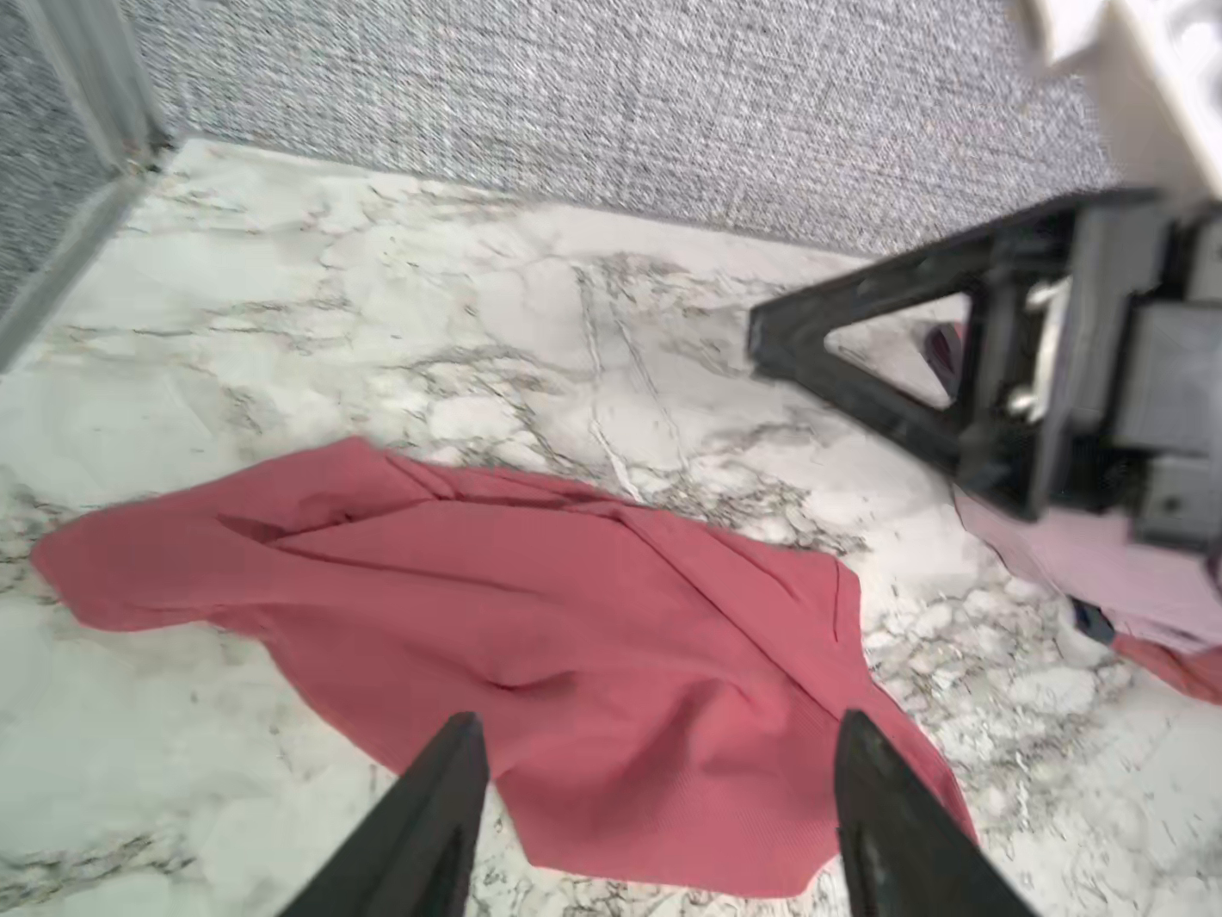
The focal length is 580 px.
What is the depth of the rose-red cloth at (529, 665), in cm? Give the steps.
Real span ≈ 47.8 cm
Endpoints: (58, 530), (957, 789)
Apparent span = √((957 - 58)² + (789 - 530)²) = 936 px
Distance from the camera = focal length × real span / apparent span = 580 × 47.8 / 936 = 29.6 cm
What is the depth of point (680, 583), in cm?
32.8
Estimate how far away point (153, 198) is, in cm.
43.6
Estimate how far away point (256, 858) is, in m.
0.247
